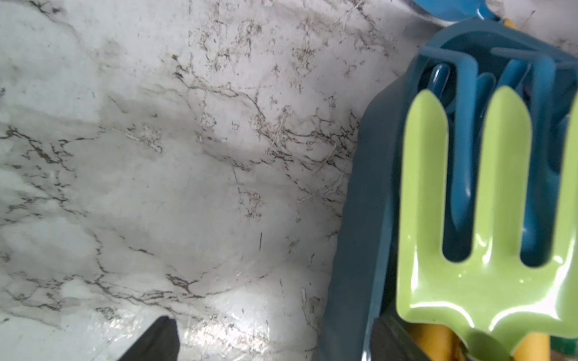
the spot at x=62, y=194 distance from lens	14.0 centimeters
nearer item, the spot at x=259, y=194 vs the spot at x=469, y=14	the spot at x=259, y=194
the spot at x=61, y=228 depth	13.9 centimeters
real distance the spot at x=413, y=237 to the spot at x=299, y=261	8.0 centimeters
distance from camera to the spot at x=413, y=237	11.4 centimeters
Euclidean the spot at x=469, y=14–the spot at x=259, y=194	19.4 centimeters
distance the spot at x=40, y=310 to the spot at x=62, y=194	5.6 centimeters
camera range to the spot at x=40, y=310	13.6 centimeters
